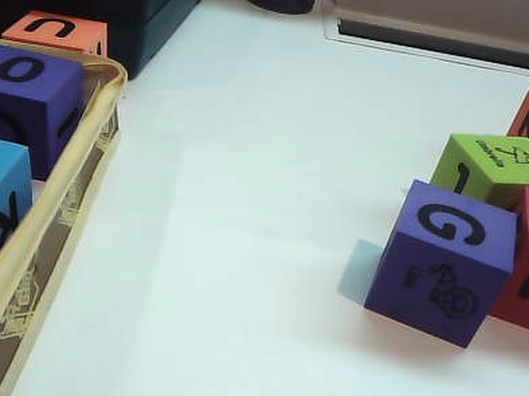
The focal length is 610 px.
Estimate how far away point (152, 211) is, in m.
0.335
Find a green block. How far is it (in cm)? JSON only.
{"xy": [484, 167], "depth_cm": 32.9}
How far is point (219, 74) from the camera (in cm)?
49.0
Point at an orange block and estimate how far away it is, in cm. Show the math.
Position in the image: (85, 35)
Edges: (14, 24), (107, 39)
Size in the image = √((107 - 14)² + (39 - 24)²) = 94 px
Physical size ≈ 5.7 cm
Distance = focal length × physical size / size in the image = 610 × 5.7 / 94 = 37.0 cm
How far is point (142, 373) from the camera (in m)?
0.250
